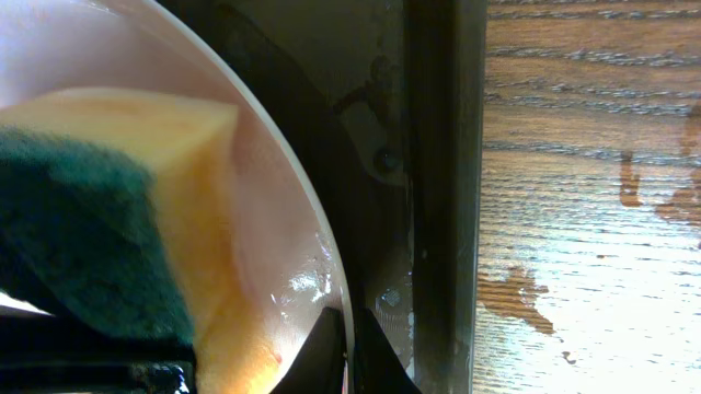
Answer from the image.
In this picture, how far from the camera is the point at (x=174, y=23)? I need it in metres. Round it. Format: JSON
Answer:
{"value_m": 0.09}
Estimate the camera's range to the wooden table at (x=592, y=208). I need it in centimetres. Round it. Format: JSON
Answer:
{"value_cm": 8}
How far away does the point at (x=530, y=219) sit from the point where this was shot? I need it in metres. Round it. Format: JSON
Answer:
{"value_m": 0.09}
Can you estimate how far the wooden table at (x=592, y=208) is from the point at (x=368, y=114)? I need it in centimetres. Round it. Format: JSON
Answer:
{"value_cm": 6}
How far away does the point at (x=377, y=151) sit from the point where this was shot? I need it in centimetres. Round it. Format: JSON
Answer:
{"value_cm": 9}
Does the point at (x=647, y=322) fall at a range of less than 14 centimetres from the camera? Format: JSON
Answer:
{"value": true}
